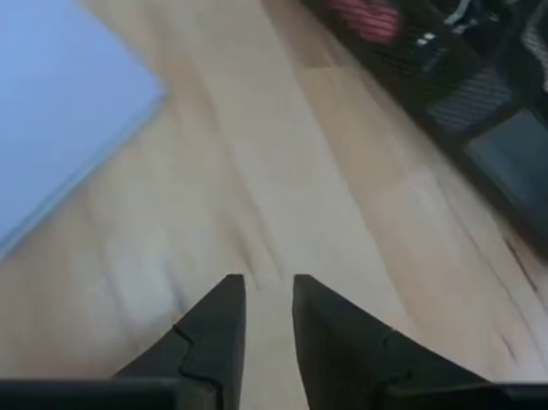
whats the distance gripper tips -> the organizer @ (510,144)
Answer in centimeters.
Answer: 19.2 cm
